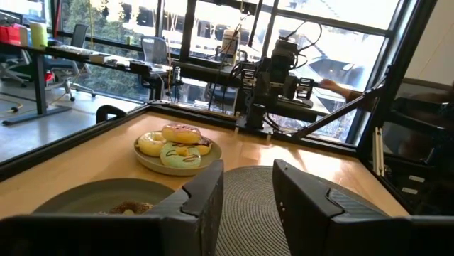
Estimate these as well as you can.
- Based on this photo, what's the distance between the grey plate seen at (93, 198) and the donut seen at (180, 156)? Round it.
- 16 centimeters
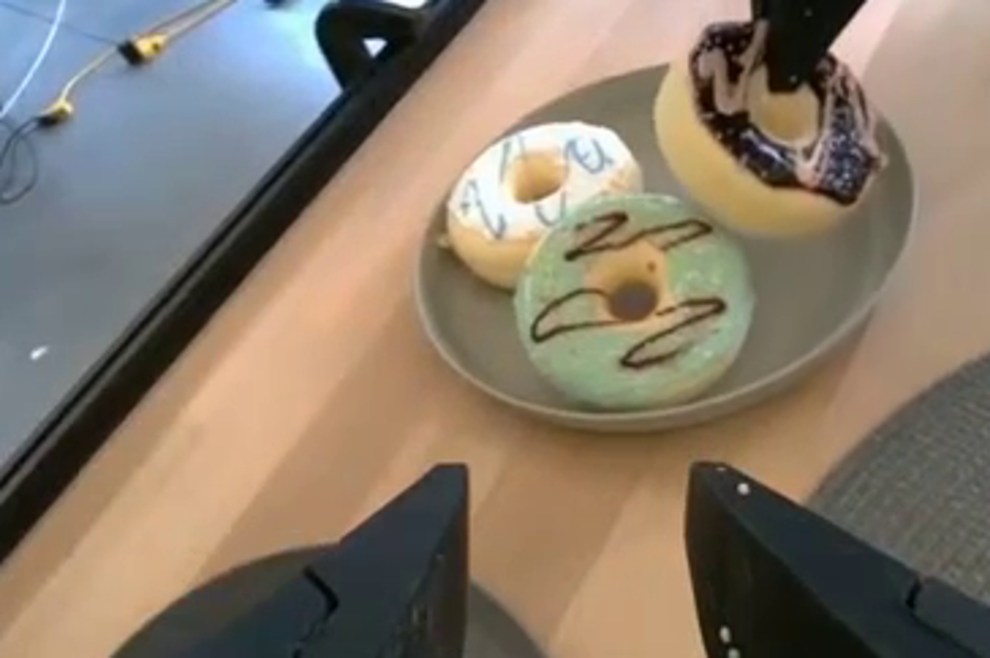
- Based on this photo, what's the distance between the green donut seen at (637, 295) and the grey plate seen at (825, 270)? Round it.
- 7 centimeters
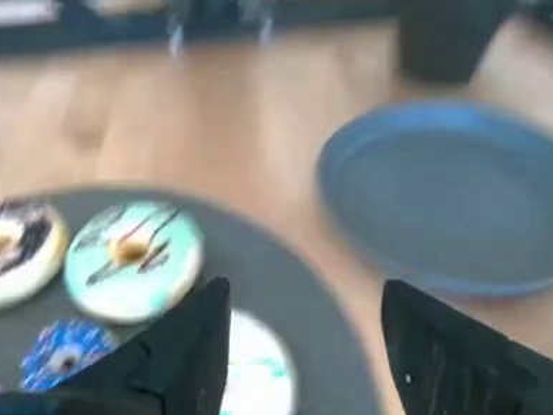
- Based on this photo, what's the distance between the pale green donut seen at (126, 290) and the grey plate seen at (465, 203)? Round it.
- 24 centimeters
